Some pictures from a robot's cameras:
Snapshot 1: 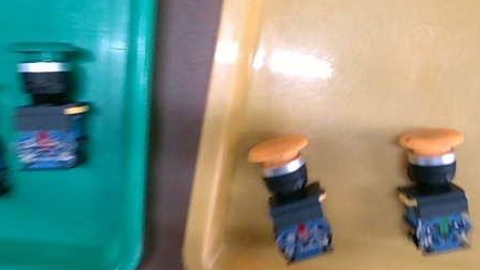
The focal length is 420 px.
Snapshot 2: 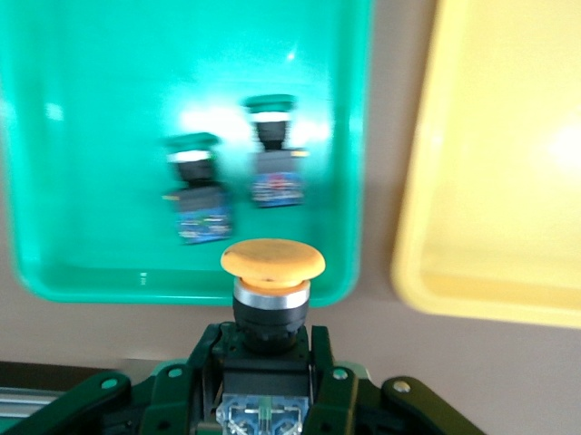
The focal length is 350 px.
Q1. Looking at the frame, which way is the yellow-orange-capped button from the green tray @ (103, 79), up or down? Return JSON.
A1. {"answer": "down"}

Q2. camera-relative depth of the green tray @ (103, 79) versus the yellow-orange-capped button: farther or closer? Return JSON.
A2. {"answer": "farther"}

